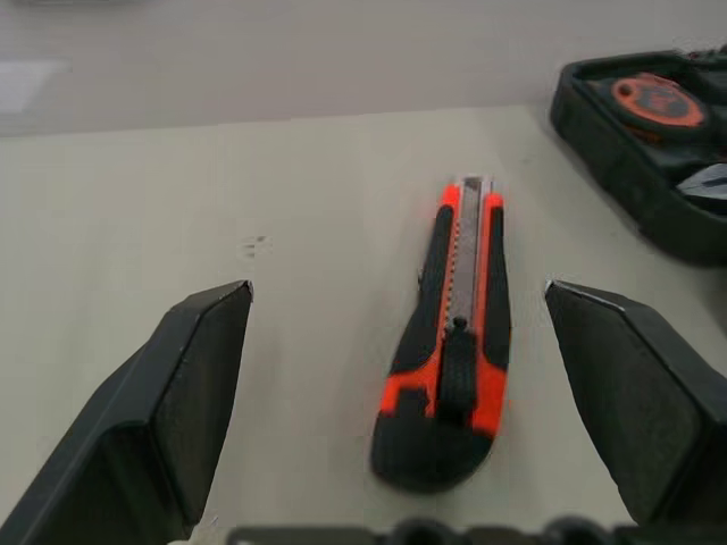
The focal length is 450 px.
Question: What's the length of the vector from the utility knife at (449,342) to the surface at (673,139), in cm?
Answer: 17.9

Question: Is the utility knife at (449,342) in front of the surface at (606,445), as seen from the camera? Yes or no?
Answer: no

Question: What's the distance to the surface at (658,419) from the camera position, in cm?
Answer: 6.5

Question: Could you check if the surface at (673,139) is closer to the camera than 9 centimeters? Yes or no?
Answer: no

